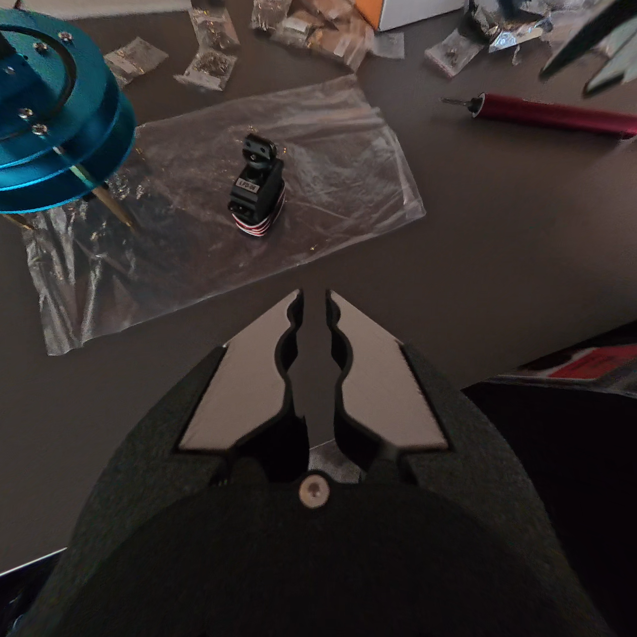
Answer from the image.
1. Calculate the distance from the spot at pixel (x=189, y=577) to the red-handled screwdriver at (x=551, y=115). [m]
0.401 m.
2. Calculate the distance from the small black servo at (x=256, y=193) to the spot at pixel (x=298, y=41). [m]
0.225 m.
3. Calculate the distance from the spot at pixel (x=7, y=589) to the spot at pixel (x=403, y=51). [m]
0.645 m.
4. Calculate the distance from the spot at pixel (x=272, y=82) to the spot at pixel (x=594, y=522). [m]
0.403 m.
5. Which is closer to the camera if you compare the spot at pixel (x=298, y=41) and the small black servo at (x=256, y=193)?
The small black servo at (x=256, y=193).
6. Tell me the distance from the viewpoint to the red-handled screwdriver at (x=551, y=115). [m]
0.256 m.
